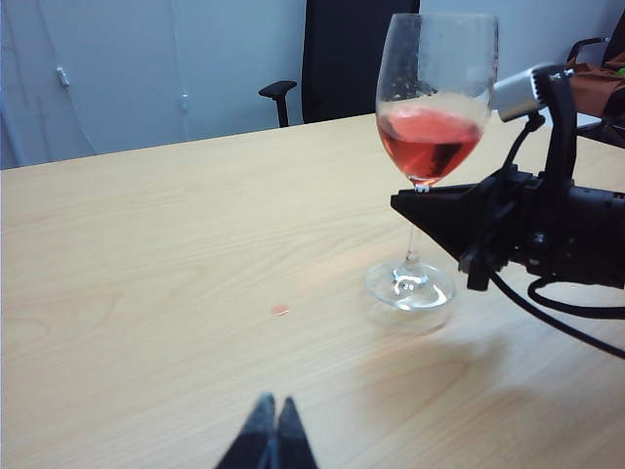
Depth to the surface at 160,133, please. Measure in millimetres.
1809
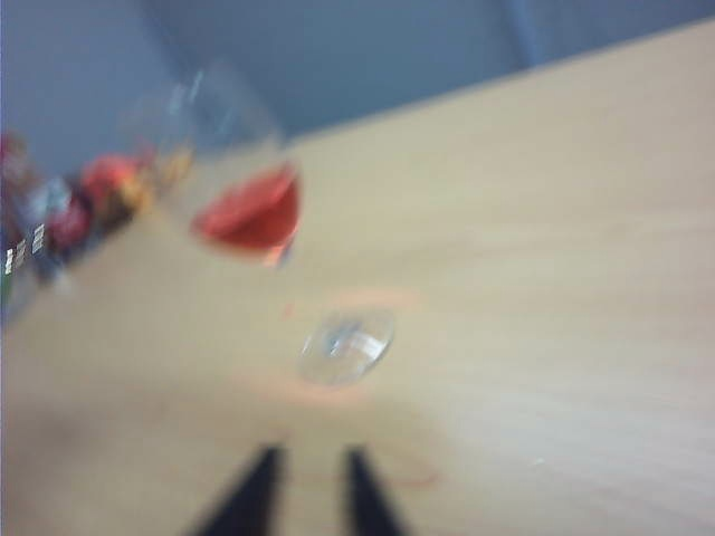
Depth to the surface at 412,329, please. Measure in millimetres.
346
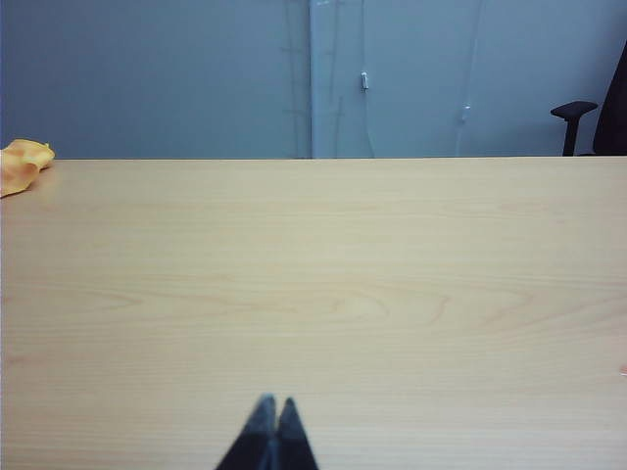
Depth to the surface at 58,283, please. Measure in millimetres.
412
